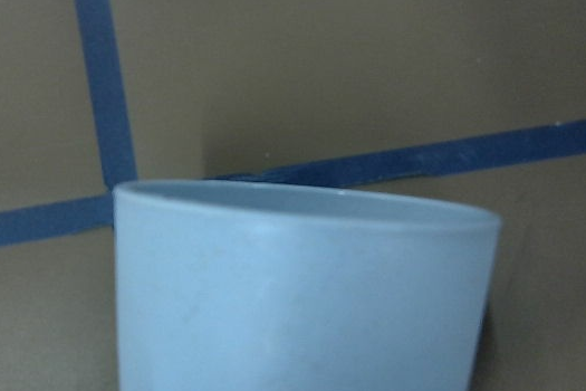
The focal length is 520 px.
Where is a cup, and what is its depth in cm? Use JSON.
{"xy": [300, 322], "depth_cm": 9.2}
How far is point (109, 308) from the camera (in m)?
0.156
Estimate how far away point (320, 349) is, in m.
0.093
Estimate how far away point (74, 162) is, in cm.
15.5
